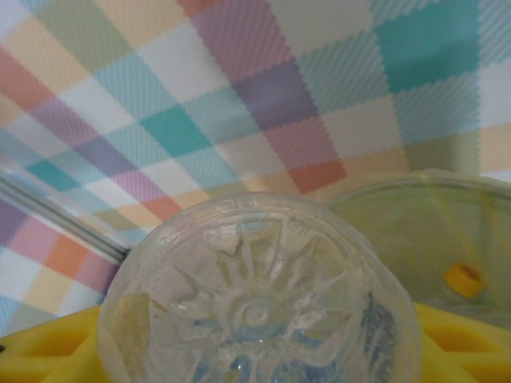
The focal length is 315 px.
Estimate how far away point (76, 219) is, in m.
0.798
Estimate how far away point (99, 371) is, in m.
0.063
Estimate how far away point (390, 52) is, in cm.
33.1
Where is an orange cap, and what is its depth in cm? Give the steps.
Location: (463, 279)
Edge pixels: (454, 290), (474, 270)
Apparent span = √((474 − 454)² + (290 − 270)²) = 28 px
Physical span ≈ 2.6 cm
Depth = focal length × physical span / apparent span = 315 × 2.6 / 28 = 29.2 cm
